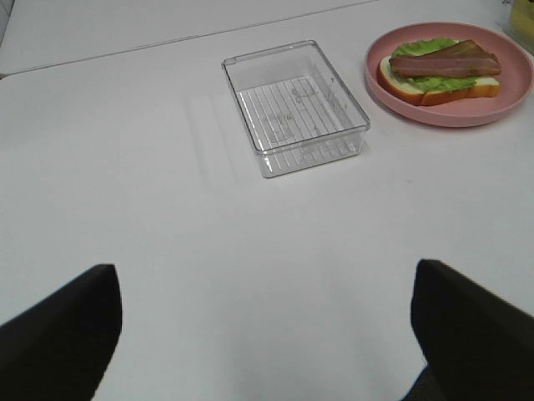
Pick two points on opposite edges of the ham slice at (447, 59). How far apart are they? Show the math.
Physical span ≈ 13.5 cm
Edges: (391, 64), (495, 56)
Apparent span = √((495 − 391)² + (64 − 56)²) = 104 px
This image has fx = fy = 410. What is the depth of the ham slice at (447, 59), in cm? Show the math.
Depth = focal length × physical span ÷ apparent span = 410 × 13.5 ÷ 104 = 53.2 cm
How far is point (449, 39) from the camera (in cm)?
58.1
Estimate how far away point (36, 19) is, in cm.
76.3
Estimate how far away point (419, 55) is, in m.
0.55
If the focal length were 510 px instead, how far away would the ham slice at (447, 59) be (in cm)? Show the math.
Depth = focal length × physical span ÷ apparent span = 510 × 13.5 ÷ 104 = 66.2 cm
